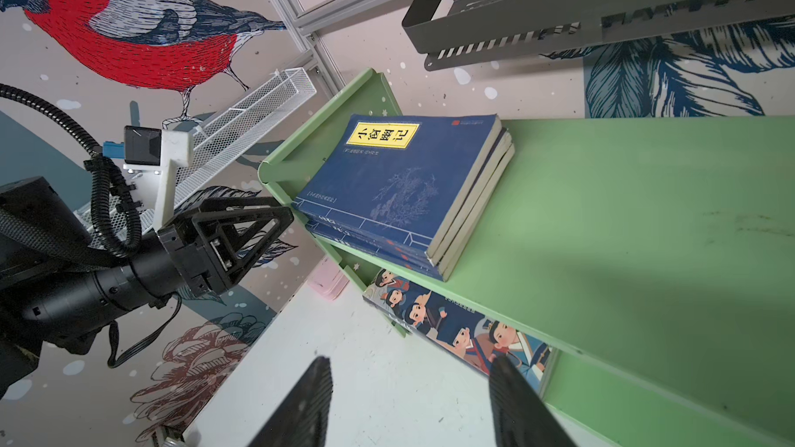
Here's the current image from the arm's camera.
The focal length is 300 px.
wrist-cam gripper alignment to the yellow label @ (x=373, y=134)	left 3.7 cm; up 0.2 cm
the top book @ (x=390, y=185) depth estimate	25.6 cm
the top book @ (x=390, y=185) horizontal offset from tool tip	left 1.5 cm
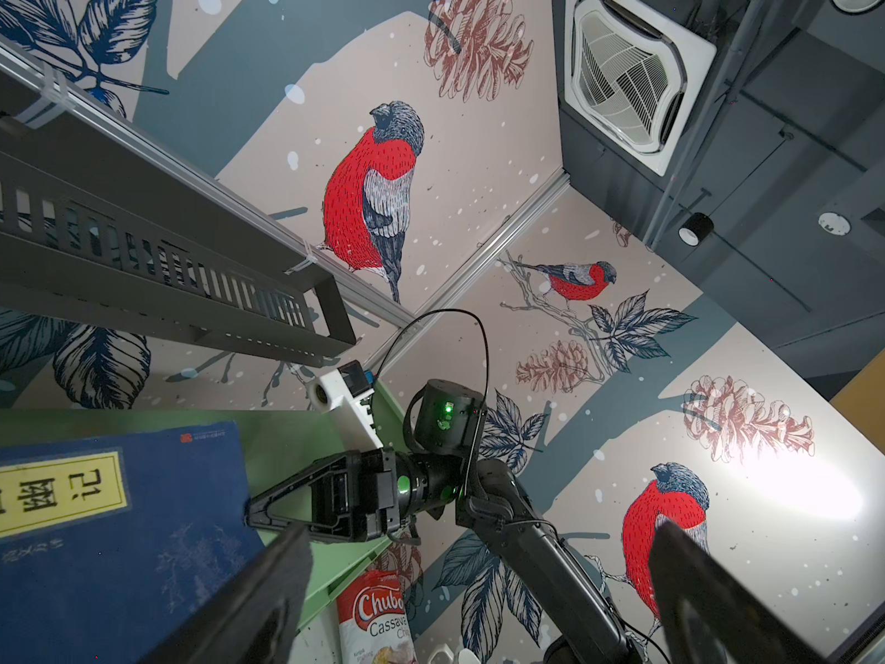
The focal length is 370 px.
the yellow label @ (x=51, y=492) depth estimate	18.3 cm
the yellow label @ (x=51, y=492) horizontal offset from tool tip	left 20.8 cm
